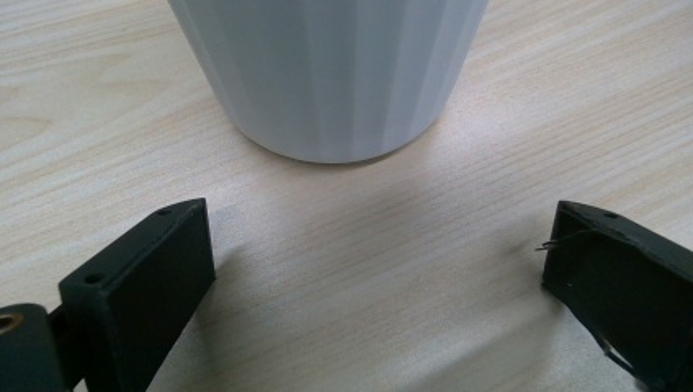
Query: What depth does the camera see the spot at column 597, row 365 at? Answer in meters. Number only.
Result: 0.092
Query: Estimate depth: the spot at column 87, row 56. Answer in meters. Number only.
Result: 0.141
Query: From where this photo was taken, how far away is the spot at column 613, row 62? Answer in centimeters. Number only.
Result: 13.7
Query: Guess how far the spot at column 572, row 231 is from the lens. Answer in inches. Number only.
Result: 3.0
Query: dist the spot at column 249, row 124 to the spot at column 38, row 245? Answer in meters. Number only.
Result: 0.075
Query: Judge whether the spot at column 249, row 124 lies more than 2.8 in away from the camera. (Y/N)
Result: Y
